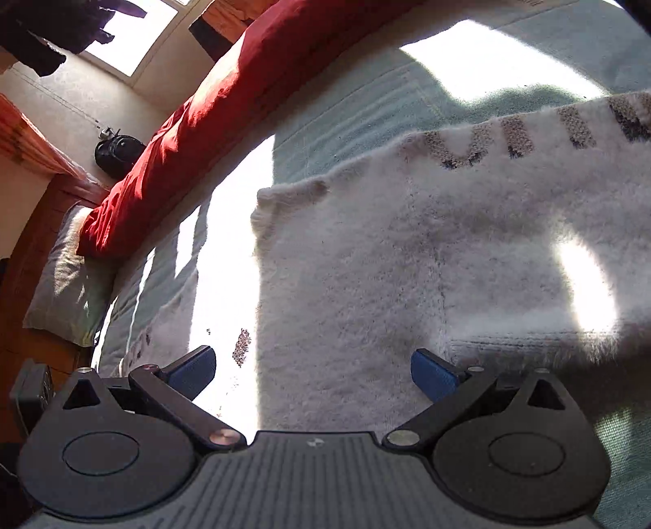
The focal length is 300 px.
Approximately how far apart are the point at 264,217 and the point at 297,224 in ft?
0.172

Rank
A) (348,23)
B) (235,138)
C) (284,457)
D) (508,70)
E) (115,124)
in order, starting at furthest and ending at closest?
(115,124), (235,138), (348,23), (508,70), (284,457)

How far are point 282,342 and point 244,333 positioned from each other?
57 millimetres

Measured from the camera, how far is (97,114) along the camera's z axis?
150.5 cm

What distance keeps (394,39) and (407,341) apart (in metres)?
0.435

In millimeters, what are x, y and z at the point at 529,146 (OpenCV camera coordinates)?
(132, -83, 139)

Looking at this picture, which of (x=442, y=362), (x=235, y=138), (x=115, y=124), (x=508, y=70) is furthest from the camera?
(x=115, y=124)

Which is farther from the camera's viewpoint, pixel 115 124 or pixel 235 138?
pixel 115 124

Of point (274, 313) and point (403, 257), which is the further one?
point (274, 313)

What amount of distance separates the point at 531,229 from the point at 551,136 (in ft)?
0.239

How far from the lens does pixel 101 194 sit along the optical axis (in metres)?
1.331

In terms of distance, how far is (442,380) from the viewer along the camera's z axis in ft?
0.321

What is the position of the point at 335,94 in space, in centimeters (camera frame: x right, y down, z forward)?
(2.9, -26.1, 36.8)

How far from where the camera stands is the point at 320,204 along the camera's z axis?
10.21 inches

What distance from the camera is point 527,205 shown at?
13.1cm

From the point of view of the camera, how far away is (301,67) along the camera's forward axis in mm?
459

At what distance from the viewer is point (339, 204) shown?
23.8 cm

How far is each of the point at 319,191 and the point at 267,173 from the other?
0.552 feet

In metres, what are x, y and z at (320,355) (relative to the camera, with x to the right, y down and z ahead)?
(0.004, 0.048, 0.193)

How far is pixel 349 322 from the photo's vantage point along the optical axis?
18.5 cm

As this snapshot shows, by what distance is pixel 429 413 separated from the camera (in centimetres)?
6.5

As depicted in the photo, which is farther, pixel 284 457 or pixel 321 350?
pixel 321 350

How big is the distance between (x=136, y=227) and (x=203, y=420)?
985 mm
